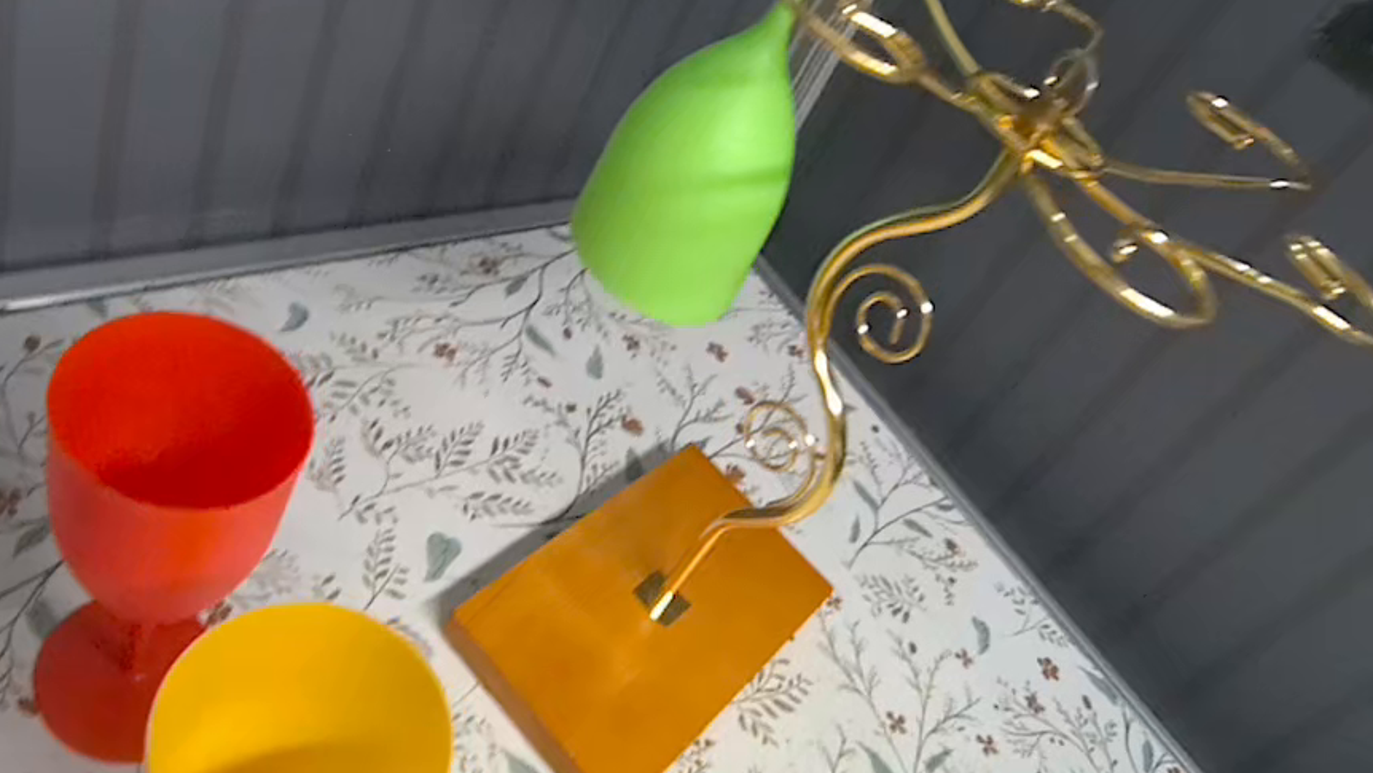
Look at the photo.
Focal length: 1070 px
After the wrist spins the camera 360 degrees about its viewing axis, where does the yellow plastic goblet appear, right or left?
A) right
B) left
-> B
Looking at this photo's reflection in a mirror, which side of the picture is the yellow plastic goblet on, right or left?
A) left
B) right
-> B
